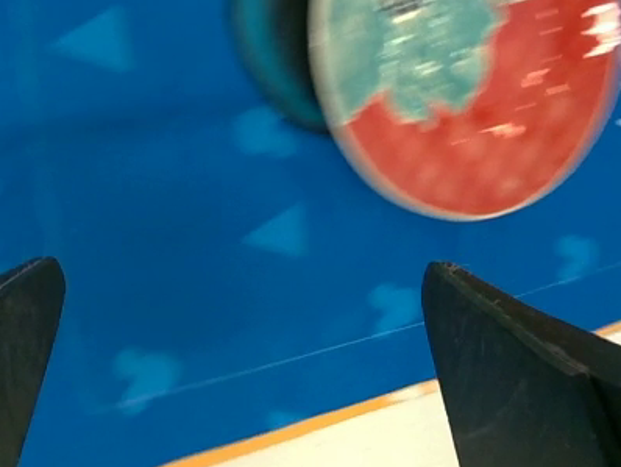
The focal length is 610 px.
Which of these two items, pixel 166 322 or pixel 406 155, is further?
pixel 406 155

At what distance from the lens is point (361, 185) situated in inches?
14.20

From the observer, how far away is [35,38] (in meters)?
0.271

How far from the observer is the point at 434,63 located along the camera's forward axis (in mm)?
359

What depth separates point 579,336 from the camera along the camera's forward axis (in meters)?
0.099

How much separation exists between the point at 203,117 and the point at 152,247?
7.3 centimetres

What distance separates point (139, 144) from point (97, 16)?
65 millimetres

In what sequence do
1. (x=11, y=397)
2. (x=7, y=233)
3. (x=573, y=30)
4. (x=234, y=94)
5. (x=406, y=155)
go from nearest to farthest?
(x=11, y=397) < (x=7, y=233) < (x=234, y=94) < (x=406, y=155) < (x=573, y=30)

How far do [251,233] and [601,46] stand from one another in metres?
0.255

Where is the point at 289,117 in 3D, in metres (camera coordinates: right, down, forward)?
(-0.012, -0.064, 0.333)

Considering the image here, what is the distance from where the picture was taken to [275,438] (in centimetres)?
37.0

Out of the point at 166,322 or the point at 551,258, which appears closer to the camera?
the point at 166,322

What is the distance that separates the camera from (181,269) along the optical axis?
1.063 feet

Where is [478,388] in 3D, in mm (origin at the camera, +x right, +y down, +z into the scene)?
(31, 28, 116)

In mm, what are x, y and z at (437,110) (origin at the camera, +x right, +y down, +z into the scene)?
(75, -73, 365)

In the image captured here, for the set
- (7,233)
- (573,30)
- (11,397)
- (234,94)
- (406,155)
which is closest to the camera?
(11,397)

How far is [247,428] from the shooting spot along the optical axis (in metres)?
0.360

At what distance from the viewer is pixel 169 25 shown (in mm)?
296

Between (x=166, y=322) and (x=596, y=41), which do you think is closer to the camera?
(x=166, y=322)

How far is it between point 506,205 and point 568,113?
0.077 m

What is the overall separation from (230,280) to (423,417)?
0.172 metres

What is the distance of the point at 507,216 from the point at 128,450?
0.277 m

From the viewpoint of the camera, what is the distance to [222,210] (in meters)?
0.327
